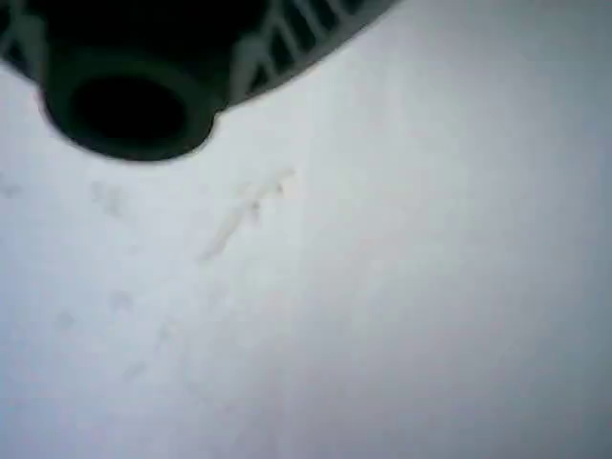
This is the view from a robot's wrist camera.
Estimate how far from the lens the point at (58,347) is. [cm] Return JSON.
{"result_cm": 22.9}
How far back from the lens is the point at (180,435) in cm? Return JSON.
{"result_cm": 24.0}
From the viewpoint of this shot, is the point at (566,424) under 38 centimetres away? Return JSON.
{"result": true}
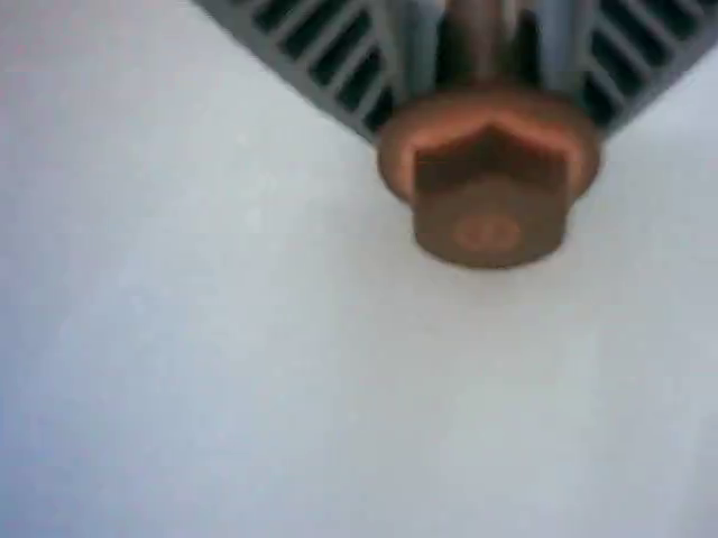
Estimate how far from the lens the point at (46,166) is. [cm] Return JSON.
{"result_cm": 12.3}
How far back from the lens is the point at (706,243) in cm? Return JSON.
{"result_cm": 12.6}
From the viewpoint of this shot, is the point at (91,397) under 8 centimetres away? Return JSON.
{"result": false}
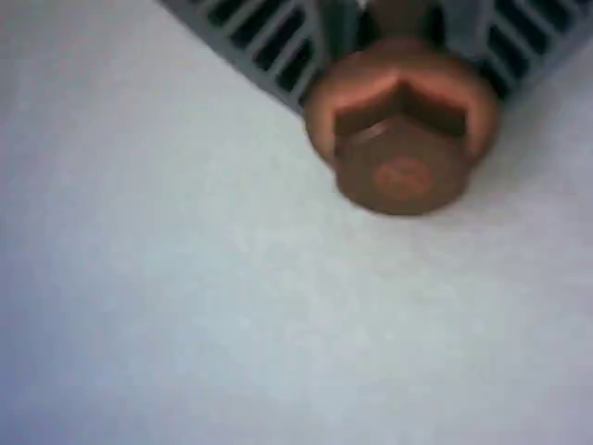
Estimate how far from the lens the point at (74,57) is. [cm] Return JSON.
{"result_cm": 9.2}
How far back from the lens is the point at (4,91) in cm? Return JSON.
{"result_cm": 9.0}
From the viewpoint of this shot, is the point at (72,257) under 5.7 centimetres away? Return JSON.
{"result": false}
